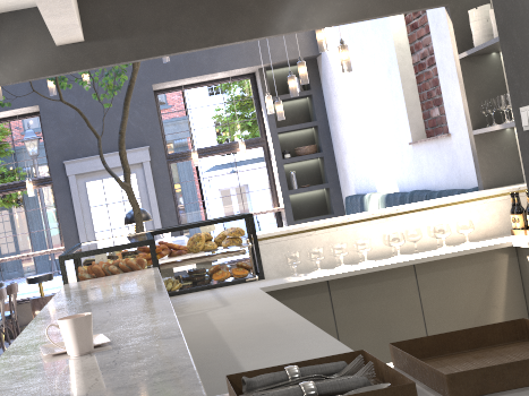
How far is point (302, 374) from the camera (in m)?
1.559
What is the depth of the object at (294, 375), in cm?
160.5
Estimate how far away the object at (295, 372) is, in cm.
157.1
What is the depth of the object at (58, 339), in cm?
259.0
